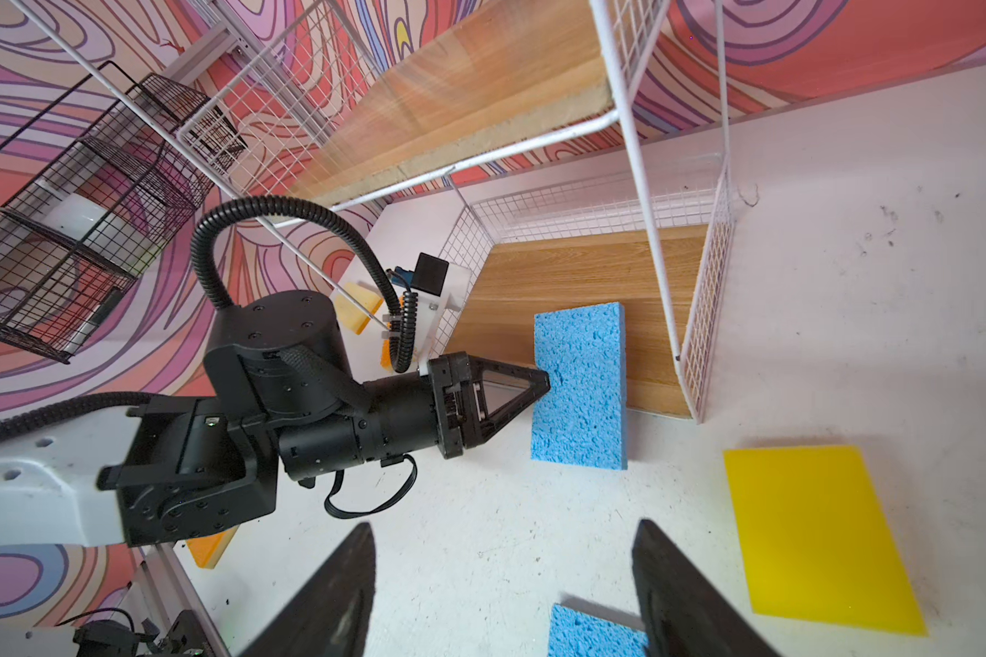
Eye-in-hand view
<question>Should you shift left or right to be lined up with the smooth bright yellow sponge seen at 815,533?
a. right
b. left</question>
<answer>a.</answer>
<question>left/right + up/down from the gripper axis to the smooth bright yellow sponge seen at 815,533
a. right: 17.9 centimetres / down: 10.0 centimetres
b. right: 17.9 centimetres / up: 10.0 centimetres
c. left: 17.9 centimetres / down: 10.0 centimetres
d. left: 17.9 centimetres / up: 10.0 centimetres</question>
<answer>a.</answer>
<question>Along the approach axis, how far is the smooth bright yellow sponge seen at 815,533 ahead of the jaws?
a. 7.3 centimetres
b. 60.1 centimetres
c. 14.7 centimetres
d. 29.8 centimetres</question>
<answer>a.</answer>
